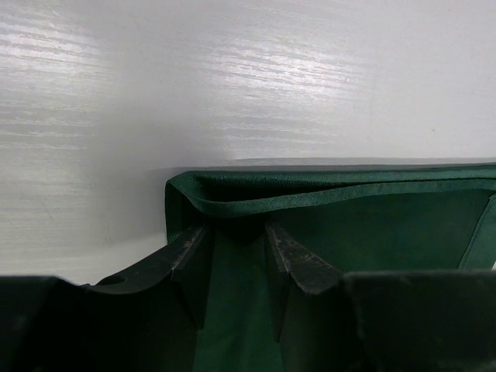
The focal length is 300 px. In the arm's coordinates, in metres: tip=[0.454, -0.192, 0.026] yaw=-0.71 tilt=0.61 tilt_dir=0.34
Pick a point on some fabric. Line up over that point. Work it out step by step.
Fabric: at (417, 218)
Going straight down, the gripper lands at: (235, 218)
Offset right in the image ≈ 0.128 m
Offset up in the image ≈ -0.023 m
Image right, in the arm's axes = (cos(yaw), sin(yaw)) = (cos(-0.71), sin(-0.71)) = (0.758, -0.652)
Image up, in the arm's axes = (-sin(yaw), cos(yaw)) = (0.652, 0.758)
Move = offset right * image right + offset up * image up = 0.128 * (0.758, -0.652) + (-0.023) * (0.652, 0.758) = (0.082, -0.101) m
New position = tip + move = (0.454, -0.192) + (0.082, -0.101) = (0.536, -0.293) m
Distance to move = sqrt(0.082^2 + (-0.101)^2) = 0.130 m
Lined up to begin with (within 0.02 m)? 0.130 >= 0.02, so no
